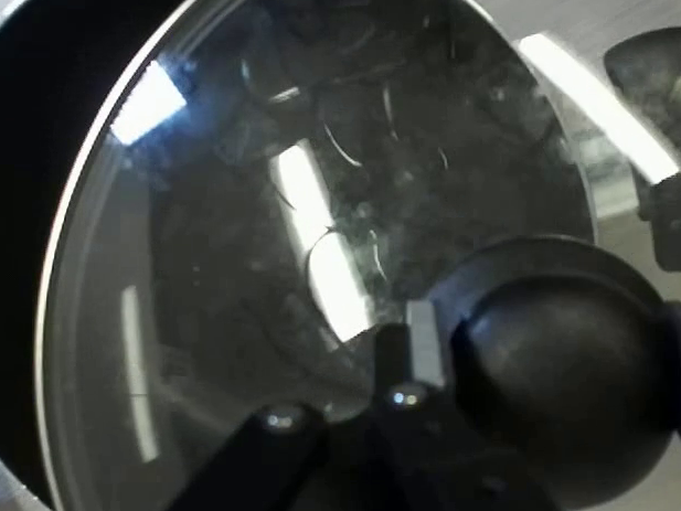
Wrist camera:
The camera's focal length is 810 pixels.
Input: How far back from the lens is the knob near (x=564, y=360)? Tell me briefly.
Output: In camera coordinates, the knob near (x=564, y=360) has a depth of 155 mm.
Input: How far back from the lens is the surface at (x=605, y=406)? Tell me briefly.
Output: In camera coordinates, the surface at (x=605, y=406) has a depth of 153 mm.
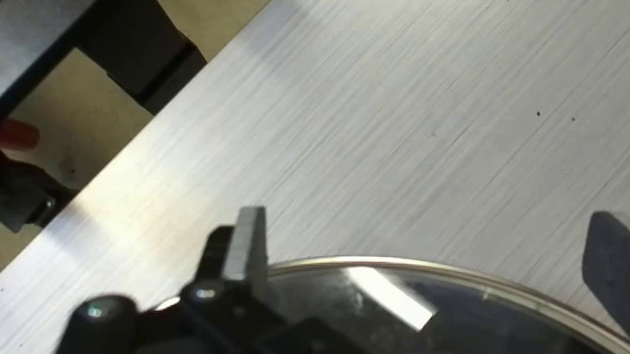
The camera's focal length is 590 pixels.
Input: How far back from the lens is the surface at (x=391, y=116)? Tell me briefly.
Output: In camera coordinates, the surface at (x=391, y=116) has a depth of 284 mm.
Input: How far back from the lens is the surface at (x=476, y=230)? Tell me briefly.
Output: In camera coordinates, the surface at (x=476, y=230) has a depth of 277 mm.
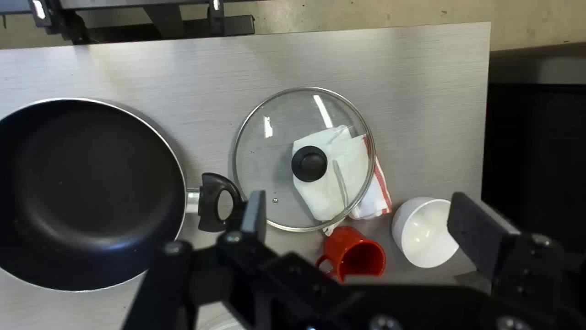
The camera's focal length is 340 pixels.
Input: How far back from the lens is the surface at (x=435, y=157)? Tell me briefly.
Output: In camera coordinates, the surface at (x=435, y=157) has a depth of 653 mm.
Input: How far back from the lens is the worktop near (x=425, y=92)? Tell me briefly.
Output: In camera coordinates, the worktop near (x=425, y=92) has a depth of 617 mm.
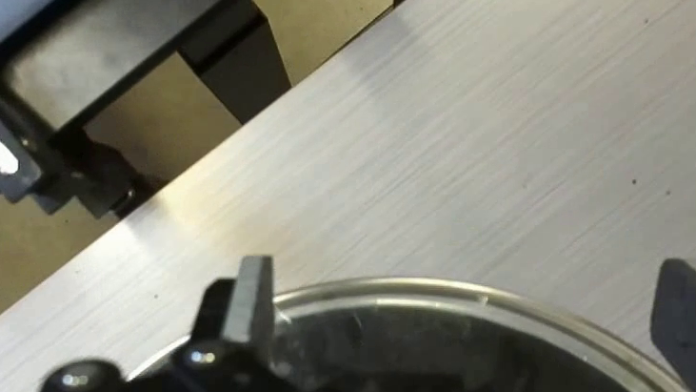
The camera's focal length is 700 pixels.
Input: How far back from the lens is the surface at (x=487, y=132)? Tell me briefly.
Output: In camera coordinates, the surface at (x=487, y=132) has a depth of 336 mm.
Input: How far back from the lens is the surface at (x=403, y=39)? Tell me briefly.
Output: In camera coordinates, the surface at (x=403, y=39) has a depth of 338 mm.
